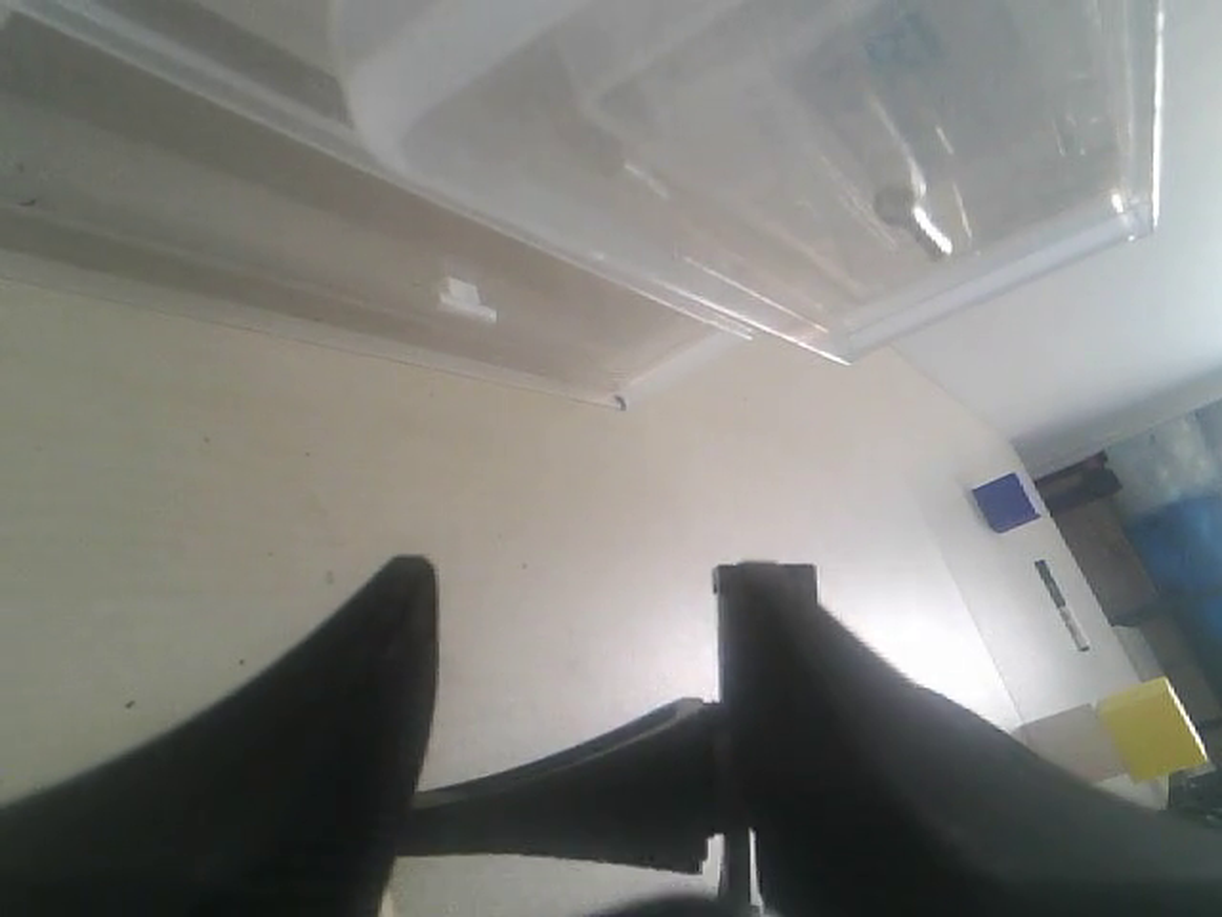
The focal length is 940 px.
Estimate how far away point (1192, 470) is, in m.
2.898
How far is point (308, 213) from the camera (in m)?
0.266
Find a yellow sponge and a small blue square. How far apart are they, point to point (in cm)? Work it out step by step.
Yellow sponge: pixel (1148, 725), depth ≈ 80.0 cm
Small blue square: pixel (1003, 501), depth ≈ 129.5 cm
Difference in the image plane ≈ 16.8 cm
Depth difference = 129.5 − 80.0 = 49.5 cm
Distance = √(difference in the image plane² + depth difference²) = √(16.8² + 49.5²) = 52.3 cm
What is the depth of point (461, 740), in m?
0.270
